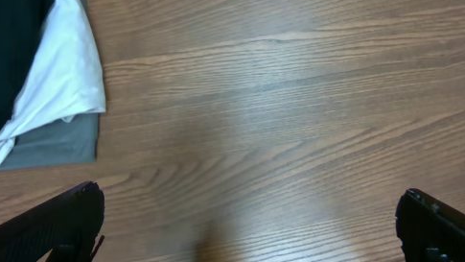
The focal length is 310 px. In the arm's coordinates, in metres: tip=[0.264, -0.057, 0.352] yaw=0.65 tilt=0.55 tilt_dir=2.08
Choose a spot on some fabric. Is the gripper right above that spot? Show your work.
Fabric: pixel (62, 92)
Where the gripper would land: (230, 135)
Offset right in the picture ≈ -0.209 m
Offset up in the picture ≈ 0.054 m
Picture right, in the arm's axes = (cos(yaw), sin(yaw)) = (cos(0.65), sin(0.65)) = (0.796, 0.605)
Picture up, in the arm's axes = (-sin(yaw), cos(yaw)) = (-0.605, 0.796)
Move = offset right · picture right + offset up · picture up = -0.209 · (0.796, 0.605) + 0.054 · (-0.605, 0.796) = (-0.199, -0.083) m
New position = tip + move = (0.264, -0.057) + (-0.199, -0.083) = (0.065, -0.140) m
Distance to move = √((-0.199)² + (-0.083)²) = 0.216 m
Lined up (within 0.02 m)? 0.216 ≥ 0.02, so no
